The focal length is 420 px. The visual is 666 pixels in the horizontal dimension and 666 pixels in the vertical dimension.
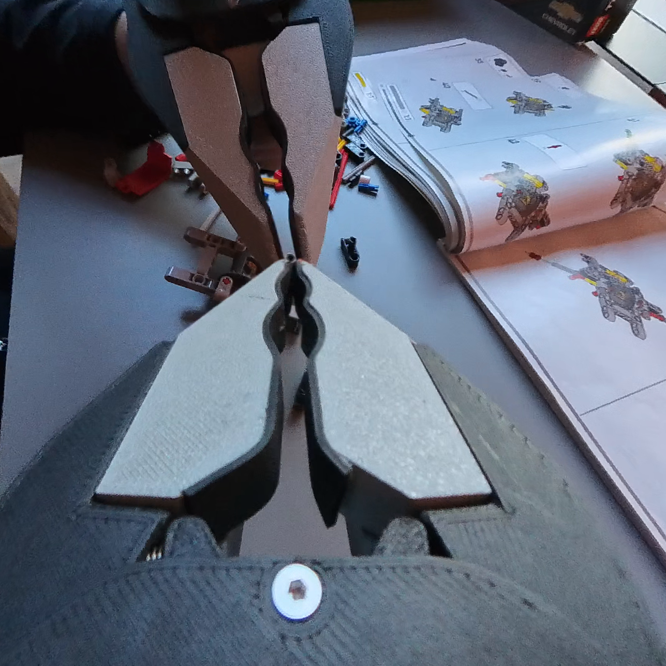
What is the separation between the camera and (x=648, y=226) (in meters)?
0.328

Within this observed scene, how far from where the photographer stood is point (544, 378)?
0.255 meters

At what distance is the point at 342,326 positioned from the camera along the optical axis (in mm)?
102

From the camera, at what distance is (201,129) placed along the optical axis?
0.498ft

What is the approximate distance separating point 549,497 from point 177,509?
2.25 inches

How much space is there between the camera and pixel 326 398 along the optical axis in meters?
0.083

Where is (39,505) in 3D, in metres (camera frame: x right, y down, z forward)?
(-0.044, 0.026, 0.061)

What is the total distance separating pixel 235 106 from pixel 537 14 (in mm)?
511

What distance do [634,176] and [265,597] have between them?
1.145ft

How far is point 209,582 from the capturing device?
0.051 metres

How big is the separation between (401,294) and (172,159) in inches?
8.48

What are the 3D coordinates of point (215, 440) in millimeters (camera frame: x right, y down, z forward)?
(-21, 19, 73)

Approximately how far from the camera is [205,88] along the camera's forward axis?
0.153 m

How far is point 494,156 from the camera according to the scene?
30.7 centimetres

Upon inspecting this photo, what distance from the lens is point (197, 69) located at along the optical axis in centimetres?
15.4

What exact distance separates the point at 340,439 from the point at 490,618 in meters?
0.032

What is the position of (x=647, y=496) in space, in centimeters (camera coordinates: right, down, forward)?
(15.5, 8.0, 23.1)

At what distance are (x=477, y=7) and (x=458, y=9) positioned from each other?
2.6 centimetres
